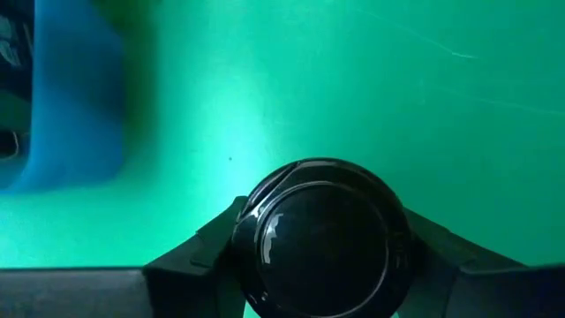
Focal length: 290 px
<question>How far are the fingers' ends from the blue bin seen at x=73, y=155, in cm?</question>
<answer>12.9</answer>
